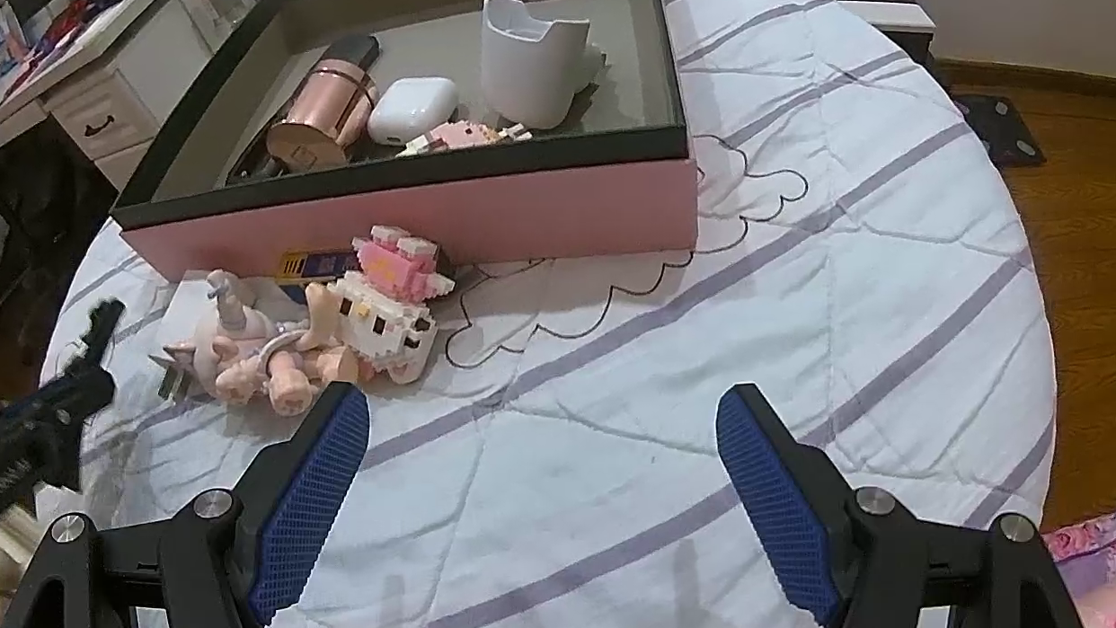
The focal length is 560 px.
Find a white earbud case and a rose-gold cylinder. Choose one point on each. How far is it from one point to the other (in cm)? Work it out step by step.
White earbud case: pixel (411, 110), depth ≈ 26.6 cm
Rose-gold cylinder: pixel (324, 110), depth ≈ 25.2 cm
Offset in the image plane ≈ 4.1 cm
Depth offset = 26.6 - 25.2 = 1.4 cm
Straight-line distance = √(offset in the image plane² + depth offset²) = √(4.1² + 1.4²) = 4.3 cm
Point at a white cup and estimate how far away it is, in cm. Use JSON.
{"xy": [533, 64], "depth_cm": 23.2}
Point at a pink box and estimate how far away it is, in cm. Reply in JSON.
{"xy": [414, 216], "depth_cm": 20.7}
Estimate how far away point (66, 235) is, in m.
1.281
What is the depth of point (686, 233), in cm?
20.3
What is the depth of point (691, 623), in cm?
12.6
